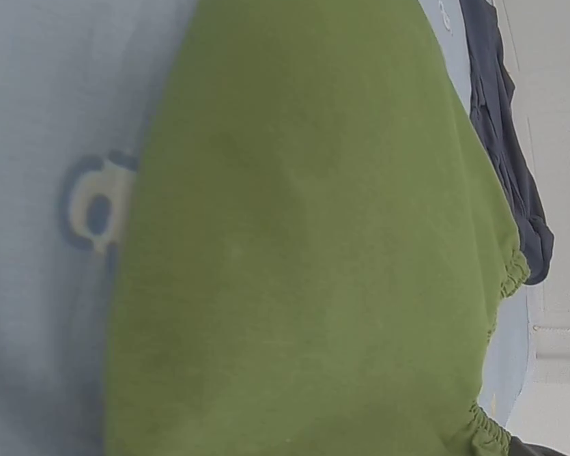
i need the depth for the surface at <555, 340>
Answer: Roughly 649 mm.
Please tell me the depth of the surface at <157, 35> as seen from the camera.
Answer: Roughly 93 mm.
In terms of depth, which comes first from the camera: the surface at <155, 70> or the surface at <493, 446>?
Answer: The surface at <155, 70>.
